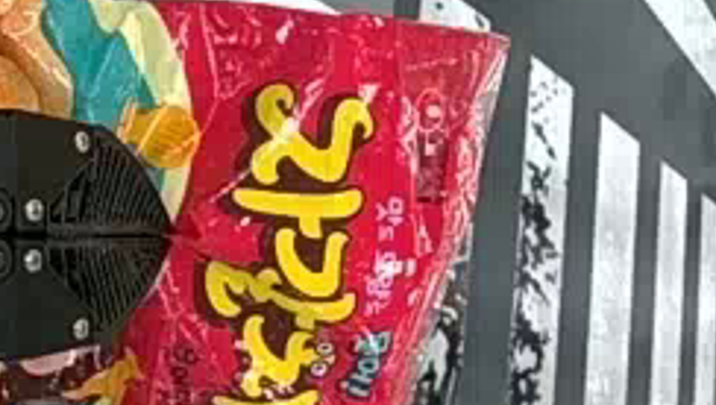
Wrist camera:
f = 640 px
Question: Determine whether point (667, 215) or point (503, 397) is closer to the camera.
Answer: Point (503, 397) is in front.

Question: Compute the depth of point (470, 321) in camera coordinates. Answer in cm.
Answer: Close to 216 centimeters.

Question: From where this photo was taken, how far away is point (658, 177) (cm)?
Answer: Roughly 369 centimeters.

Question: How far from the camera would you say point (661, 107) is (cm)?
Answer: It's roughly 378 centimeters from the lens.

